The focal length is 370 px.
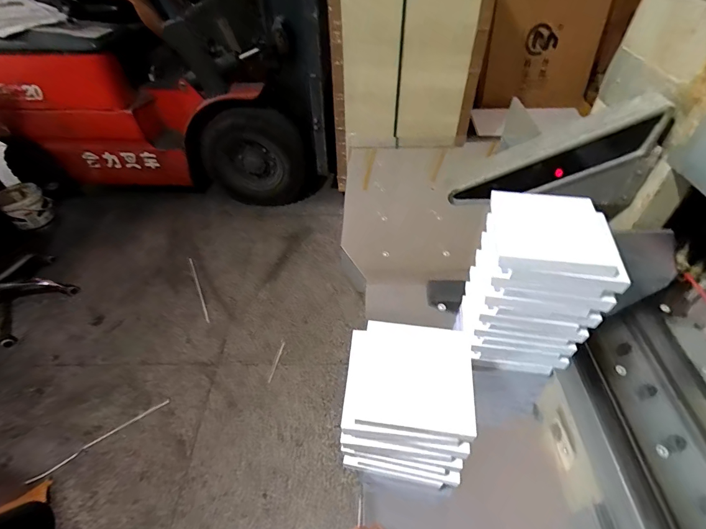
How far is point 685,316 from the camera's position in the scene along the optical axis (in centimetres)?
90.7

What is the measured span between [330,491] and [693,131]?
1.38m

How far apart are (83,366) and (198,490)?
2.613ft

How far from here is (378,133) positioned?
6.712ft

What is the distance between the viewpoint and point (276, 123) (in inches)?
80.06

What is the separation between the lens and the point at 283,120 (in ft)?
6.68

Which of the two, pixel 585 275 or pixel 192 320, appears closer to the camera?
pixel 585 275

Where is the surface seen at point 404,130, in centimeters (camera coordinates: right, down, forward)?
(28.6, -74.0, 202.9)

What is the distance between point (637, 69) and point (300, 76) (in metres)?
1.47

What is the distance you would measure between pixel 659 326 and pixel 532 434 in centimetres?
64.2

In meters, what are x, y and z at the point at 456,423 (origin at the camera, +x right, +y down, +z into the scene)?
(0.129, 0.199, 0.460)

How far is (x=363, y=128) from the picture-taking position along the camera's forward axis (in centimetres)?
204.4

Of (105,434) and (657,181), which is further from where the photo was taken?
(105,434)

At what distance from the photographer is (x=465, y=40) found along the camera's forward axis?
5.572ft

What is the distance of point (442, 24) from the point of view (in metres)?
1.67

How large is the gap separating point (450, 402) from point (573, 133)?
53.5 centimetres

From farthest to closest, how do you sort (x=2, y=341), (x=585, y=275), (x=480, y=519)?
1. (x=2, y=341)
2. (x=480, y=519)
3. (x=585, y=275)

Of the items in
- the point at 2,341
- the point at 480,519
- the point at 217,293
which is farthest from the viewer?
the point at 217,293

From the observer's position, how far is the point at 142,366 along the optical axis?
1.58 metres

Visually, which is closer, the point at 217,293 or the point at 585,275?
the point at 585,275

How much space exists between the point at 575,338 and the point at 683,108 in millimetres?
428

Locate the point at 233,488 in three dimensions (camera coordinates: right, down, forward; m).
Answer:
(-0.419, 0.787, 1.292)

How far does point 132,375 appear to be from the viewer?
1561 mm
